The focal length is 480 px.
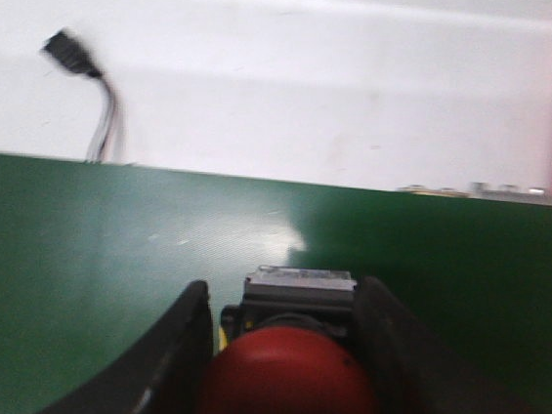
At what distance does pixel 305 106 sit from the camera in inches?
12.48

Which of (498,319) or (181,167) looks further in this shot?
(181,167)

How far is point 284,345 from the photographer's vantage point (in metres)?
0.090

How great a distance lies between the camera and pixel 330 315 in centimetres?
10.8

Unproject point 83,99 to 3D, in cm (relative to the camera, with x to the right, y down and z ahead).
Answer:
(-13.3, -7.5, 33.4)

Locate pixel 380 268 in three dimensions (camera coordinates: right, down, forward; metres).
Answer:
(0.051, 0.030, 0.236)

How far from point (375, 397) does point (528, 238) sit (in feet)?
0.556

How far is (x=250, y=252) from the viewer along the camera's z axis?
0.797 ft

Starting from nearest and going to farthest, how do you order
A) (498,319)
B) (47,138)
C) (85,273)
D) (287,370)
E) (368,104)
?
(287,370), (498,319), (85,273), (368,104), (47,138)

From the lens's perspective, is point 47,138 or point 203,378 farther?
point 47,138

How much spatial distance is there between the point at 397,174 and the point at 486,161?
55mm

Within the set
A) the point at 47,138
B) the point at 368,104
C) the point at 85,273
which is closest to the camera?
the point at 85,273

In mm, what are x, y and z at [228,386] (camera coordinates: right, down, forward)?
(-9, 32, 89)

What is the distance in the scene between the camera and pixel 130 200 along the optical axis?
0.251m

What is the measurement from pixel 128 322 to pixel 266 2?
22.4cm

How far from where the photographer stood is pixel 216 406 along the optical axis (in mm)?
89

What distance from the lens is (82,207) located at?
0.254 meters

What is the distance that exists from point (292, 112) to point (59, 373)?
201 millimetres

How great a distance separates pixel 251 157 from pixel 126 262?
11.0 cm

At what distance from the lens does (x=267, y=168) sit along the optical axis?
0.317 m

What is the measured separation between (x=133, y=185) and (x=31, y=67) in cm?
15.8

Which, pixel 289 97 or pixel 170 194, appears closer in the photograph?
pixel 170 194

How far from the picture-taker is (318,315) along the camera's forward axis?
0.109 metres
